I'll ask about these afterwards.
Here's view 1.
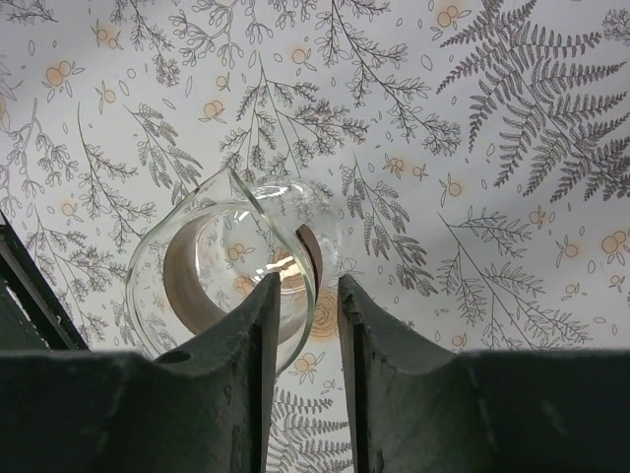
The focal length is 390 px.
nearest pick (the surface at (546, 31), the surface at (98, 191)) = the surface at (546, 31)
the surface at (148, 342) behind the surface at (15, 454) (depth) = 26.8 cm
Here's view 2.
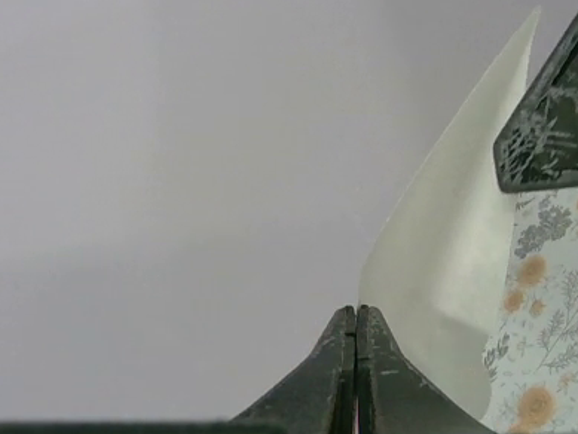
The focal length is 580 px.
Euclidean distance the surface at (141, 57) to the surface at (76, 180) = 14.6 cm
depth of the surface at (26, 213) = 64.2 cm
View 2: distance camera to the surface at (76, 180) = 64.4 cm
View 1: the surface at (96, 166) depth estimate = 27.7 cm
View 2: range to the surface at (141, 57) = 62.7 cm
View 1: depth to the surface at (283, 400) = 29.5 cm
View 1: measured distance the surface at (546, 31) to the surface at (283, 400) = 30.7 cm
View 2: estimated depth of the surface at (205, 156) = 66.8 cm
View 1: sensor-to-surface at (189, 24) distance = 25.4 cm
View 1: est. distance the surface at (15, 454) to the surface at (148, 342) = 29.5 cm
